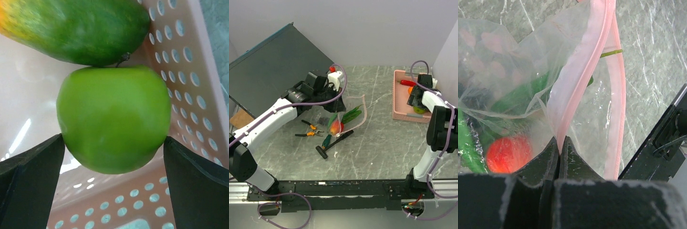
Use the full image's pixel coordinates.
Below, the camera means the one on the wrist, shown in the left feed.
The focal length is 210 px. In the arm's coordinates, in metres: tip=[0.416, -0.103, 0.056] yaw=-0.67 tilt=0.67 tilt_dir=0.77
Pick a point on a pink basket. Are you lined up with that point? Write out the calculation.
Pink basket: pixel (182, 57)
Spot straight below the gripper: (112, 139)
Gap right in the image: about 0.042 m
Gap up in the image: about 0.056 m
Image right, in the arm's axes = (cos(yaw), sin(yaw)) = (cos(-0.67), sin(-0.67)) = (0.784, -0.621)
Image up, in the arm's axes = (-sin(yaw), cos(yaw)) = (0.621, 0.784)
Move = gap right * image right + gap up * image up = 0.042 * (0.784, -0.621) + 0.056 * (0.621, 0.784) = (0.068, 0.018) m
New position = tip + move = (0.416, -0.103) + (0.068, 0.018) = (0.484, -0.085) m
Length of the move = sqrt(0.068^2 + 0.018^2) = 0.070 m
Lined up (within 0.02 m)? 0.070 >= 0.02, so no
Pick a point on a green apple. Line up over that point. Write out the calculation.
Green apple: pixel (115, 124)
Spot straight below the gripper: (112, 139)
Gap right in the image: about 0.000 m
Gap up in the image: about 0.019 m
Image right, in the arm's axes = (cos(yaw), sin(yaw)) = (cos(-0.67), sin(-0.67)) = (0.784, -0.621)
Image up, in the arm's axes = (-sin(yaw), cos(yaw)) = (0.621, 0.784)
Move = gap right * image right + gap up * image up = 0.000 * (0.784, -0.621) + 0.019 * (0.621, 0.784) = (0.012, 0.015) m
New position = tip + move = (0.416, -0.103) + (0.012, 0.015) = (0.428, -0.088) m
Length of the move = sqrt(0.012^2 + 0.015^2) = 0.019 m
Lined up to begin with (within 0.02 m)? 0.019 < 0.02, so yes
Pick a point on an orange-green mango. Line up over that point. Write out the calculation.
Orange-green mango: pixel (77, 23)
Spot straight below the gripper: (112, 139)
Gap right in the image: about -0.019 m
Gap up in the image: about 0.074 m
Image right, in the arm's axes = (cos(yaw), sin(yaw)) = (cos(-0.67), sin(-0.67)) = (0.784, -0.621)
Image up, in the arm's axes = (-sin(yaw), cos(yaw)) = (0.621, 0.784)
Move = gap right * image right + gap up * image up = -0.019 * (0.784, -0.621) + 0.074 * (0.621, 0.784) = (0.031, 0.070) m
New position = tip + move = (0.416, -0.103) + (0.031, 0.070) = (0.447, -0.033) m
Length of the move = sqrt(0.031^2 + 0.070^2) = 0.077 m
Lined up to begin with (within 0.02 m)? 0.077 >= 0.02, so no
